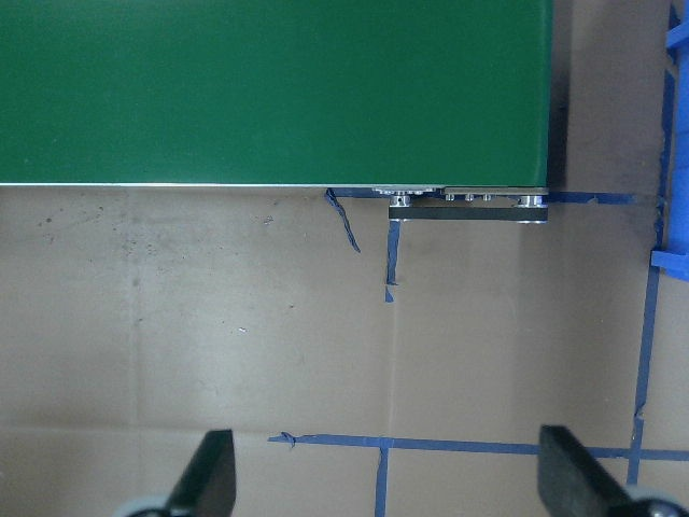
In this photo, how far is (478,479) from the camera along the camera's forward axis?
48.3 centimetres

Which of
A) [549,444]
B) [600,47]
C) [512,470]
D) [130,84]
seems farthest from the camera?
[512,470]

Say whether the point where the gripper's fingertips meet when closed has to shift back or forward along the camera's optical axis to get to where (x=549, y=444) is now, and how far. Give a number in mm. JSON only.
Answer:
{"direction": "back", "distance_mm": 24}

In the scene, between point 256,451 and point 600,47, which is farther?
point 256,451

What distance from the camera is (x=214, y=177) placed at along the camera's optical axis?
1.303 ft

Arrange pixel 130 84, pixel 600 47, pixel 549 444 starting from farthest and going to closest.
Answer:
pixel 600 47 → pixel 130 84 → pixel 549 444

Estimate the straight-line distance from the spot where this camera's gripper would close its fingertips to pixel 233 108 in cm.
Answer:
30.8

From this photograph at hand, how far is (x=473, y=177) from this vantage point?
386 millimetres

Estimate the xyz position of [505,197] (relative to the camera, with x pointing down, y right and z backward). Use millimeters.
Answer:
(-48, 124, -391)

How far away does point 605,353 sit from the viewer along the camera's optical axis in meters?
0.466

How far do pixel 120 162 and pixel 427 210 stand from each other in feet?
0.820

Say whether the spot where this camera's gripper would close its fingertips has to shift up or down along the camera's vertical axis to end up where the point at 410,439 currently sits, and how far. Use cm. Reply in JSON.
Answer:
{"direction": "down", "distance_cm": 11.7}

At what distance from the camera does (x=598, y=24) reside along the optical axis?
0.437 metres

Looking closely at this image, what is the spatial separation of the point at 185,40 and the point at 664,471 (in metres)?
0.574

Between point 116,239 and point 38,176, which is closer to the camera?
point 38,176

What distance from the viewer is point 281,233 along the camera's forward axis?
469 millimetres

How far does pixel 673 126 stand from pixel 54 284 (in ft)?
1.943

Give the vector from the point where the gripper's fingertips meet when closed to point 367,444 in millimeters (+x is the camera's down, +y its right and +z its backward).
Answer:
(122, 9, -325)

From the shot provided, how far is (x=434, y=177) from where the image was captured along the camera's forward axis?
0.387m

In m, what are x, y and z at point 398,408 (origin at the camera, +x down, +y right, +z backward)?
(0.144, 0.050, -0.480)

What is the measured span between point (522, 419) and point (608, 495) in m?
0.394

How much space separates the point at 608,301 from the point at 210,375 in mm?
382

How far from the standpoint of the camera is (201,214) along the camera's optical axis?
0.471 m

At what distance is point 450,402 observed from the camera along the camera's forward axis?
0.477 metres

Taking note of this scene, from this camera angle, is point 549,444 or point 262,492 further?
point 262,492

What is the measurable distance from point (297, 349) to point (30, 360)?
0.267 metres

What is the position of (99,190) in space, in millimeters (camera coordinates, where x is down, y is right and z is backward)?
(-65, -233, -472)
